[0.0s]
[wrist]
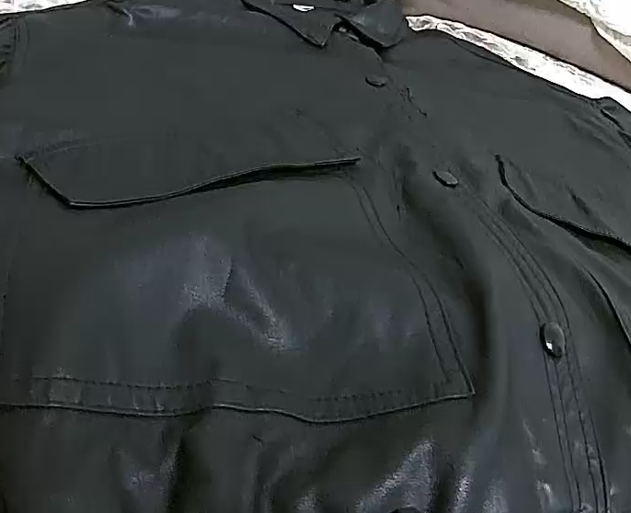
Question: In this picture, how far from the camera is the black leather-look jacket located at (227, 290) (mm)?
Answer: 193 millimetres

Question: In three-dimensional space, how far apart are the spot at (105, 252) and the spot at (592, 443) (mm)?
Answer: 200 millimetres

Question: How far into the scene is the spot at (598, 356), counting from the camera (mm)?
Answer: 229 millimetres

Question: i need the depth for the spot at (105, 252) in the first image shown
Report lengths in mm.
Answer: 187 millimetres

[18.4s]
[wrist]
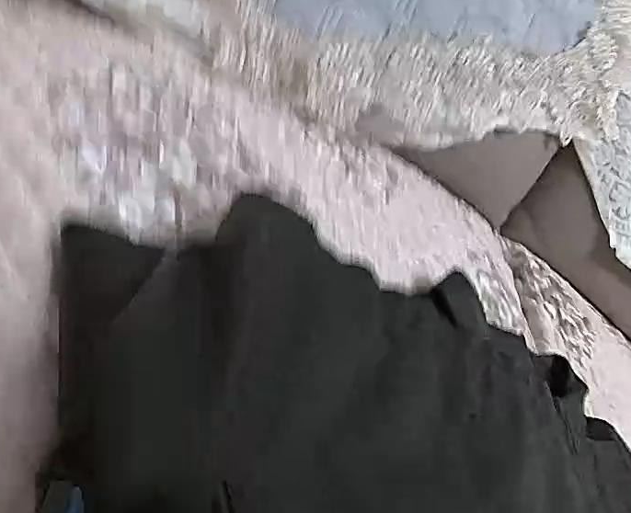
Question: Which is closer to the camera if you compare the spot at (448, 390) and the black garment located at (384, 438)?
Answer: the black garment located at (384, 438)

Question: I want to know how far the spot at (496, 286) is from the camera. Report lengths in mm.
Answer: 532 millimetres

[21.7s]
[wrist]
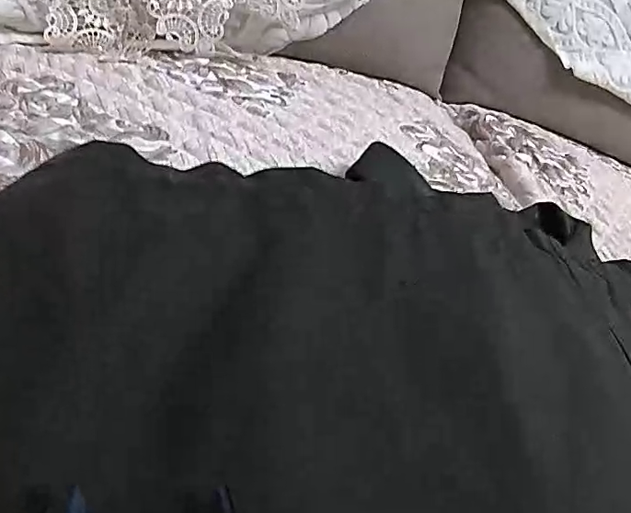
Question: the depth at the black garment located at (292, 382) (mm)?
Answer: 162 millimetres

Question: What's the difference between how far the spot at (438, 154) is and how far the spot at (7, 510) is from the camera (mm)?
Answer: 326 millimetres

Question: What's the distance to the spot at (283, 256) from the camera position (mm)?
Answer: 207 millimetres

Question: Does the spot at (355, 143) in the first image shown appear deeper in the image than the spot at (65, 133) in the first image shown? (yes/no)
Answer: yes

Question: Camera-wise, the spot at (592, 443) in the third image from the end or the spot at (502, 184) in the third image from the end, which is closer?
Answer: the spot at (592, 443) in the third image from the end

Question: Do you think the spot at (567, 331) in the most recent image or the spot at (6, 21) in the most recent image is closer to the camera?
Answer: the spot at (567, 331) in the most recent image

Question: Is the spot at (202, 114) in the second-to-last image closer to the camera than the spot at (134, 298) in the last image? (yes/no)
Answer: no

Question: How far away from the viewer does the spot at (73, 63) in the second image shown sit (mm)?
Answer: 378 millimetres

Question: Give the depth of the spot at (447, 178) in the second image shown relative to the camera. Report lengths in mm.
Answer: 626 millimetres

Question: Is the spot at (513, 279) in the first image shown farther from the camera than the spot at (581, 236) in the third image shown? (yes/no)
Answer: no

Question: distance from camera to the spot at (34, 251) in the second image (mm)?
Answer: 224 millimetres

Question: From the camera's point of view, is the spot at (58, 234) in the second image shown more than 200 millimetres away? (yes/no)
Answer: yes

